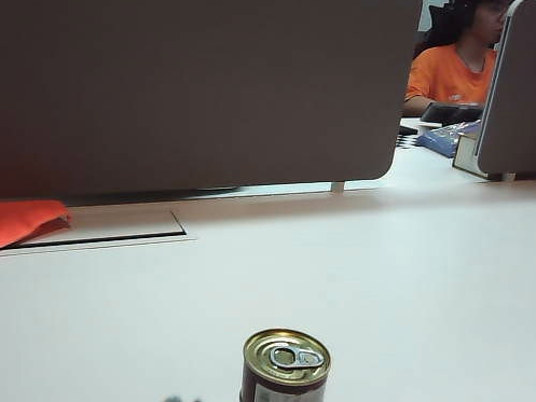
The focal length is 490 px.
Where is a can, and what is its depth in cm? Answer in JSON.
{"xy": [286, 361], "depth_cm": 29.9}
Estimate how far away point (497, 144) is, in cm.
95.9
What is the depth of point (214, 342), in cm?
43.3
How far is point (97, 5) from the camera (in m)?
0.618
